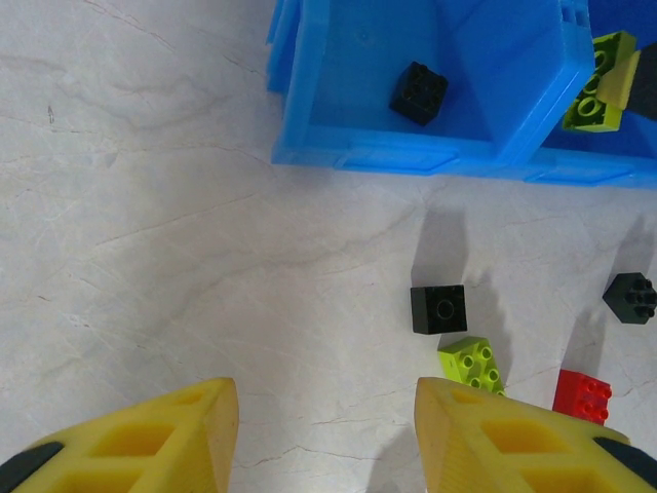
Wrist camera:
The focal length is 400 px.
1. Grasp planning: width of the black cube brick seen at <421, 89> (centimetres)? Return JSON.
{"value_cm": 3.6}
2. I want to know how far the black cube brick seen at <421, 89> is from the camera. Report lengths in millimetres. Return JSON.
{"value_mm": 289}
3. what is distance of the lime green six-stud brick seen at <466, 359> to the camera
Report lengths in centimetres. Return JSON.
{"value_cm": 27.7}
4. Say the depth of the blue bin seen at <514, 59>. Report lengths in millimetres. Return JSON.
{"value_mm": 246}
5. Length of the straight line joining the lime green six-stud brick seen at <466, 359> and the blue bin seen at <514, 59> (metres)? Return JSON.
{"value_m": 0.197}
